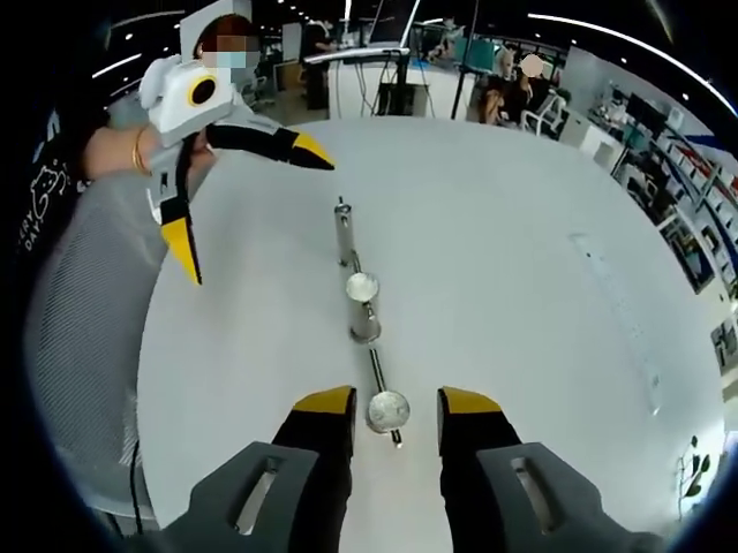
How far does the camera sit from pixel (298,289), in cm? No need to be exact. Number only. 21
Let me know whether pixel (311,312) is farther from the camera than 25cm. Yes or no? No
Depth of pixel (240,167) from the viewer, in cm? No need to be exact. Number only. 34
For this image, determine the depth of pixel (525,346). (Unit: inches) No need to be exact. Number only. 7
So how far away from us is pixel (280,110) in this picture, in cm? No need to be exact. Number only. 273
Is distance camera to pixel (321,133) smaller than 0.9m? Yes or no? Yes
